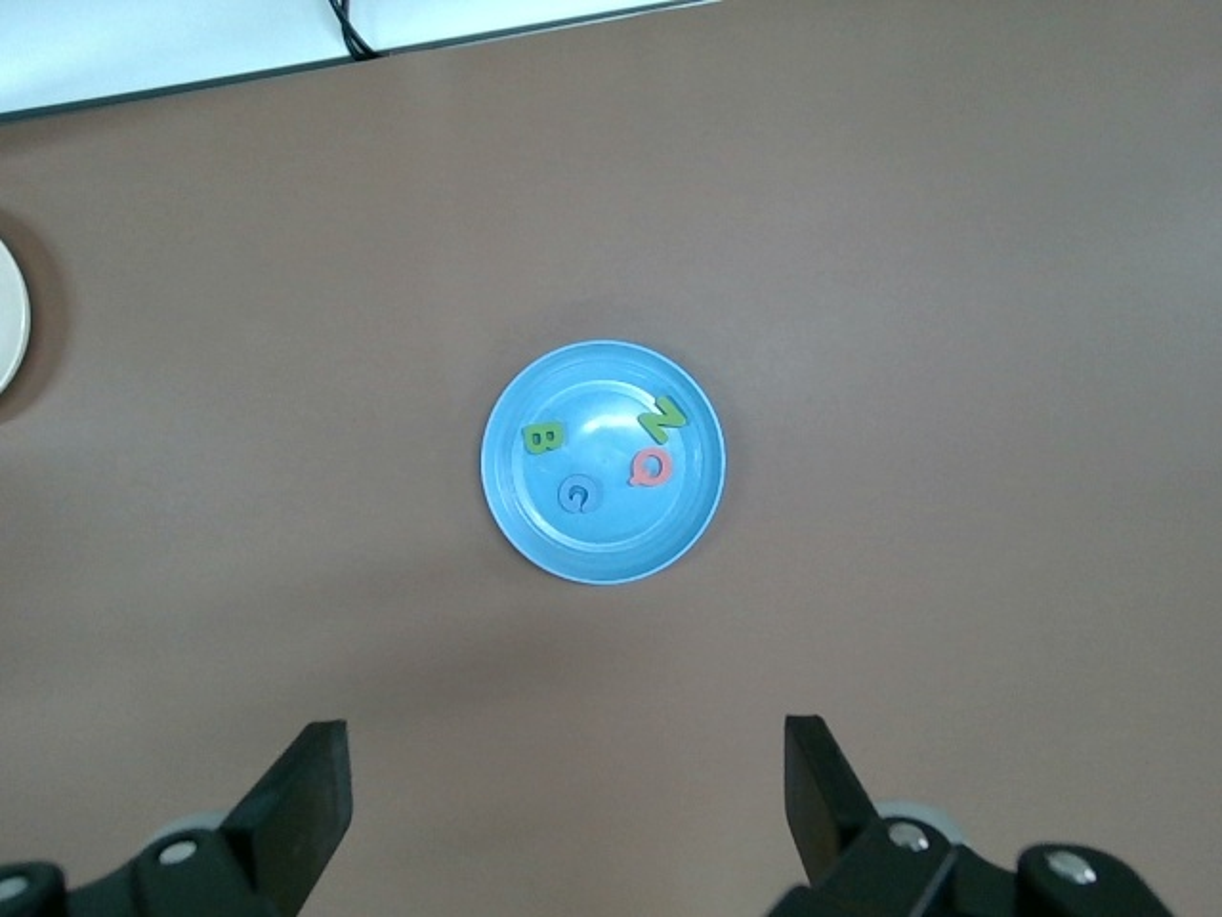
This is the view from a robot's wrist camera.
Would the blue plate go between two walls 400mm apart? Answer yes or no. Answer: Yes.
